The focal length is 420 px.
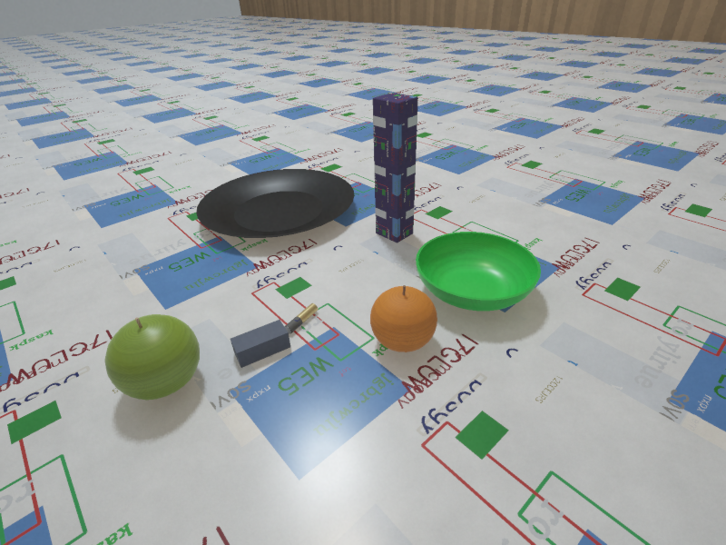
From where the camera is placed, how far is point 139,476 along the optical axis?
31.7cm

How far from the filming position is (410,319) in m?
0.37

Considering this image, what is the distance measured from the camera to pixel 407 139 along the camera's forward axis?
50.4 cm

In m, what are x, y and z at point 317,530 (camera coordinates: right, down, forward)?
(-0.031, 0.174, 0.282)

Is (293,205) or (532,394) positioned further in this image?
(293,205)

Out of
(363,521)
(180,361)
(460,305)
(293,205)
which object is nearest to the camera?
(363,521)

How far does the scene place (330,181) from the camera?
0.71 meters

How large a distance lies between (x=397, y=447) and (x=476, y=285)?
22.6 centimetres

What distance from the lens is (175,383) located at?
1.163 feet

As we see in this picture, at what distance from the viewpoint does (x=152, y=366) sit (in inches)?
13.28

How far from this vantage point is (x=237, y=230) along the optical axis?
1.985ft

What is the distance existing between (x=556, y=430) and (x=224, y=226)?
0.49 metres

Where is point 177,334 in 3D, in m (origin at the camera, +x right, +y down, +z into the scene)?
(-0.160, 0.054, 0.357)

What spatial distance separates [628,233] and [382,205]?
0.34 m

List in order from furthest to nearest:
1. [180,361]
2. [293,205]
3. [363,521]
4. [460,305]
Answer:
1. [293,205]
2. [460,305]
3. [180,361]
4. [363,521]

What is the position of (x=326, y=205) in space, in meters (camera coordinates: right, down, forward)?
(-0.059, -0.107, 0.667)

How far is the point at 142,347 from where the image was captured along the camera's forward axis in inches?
13.33

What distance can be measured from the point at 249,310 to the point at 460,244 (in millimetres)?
268

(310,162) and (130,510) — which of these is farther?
(310,162)

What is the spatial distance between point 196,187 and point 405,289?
1.770ft

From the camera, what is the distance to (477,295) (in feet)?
1.54

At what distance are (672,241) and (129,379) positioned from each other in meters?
0.65
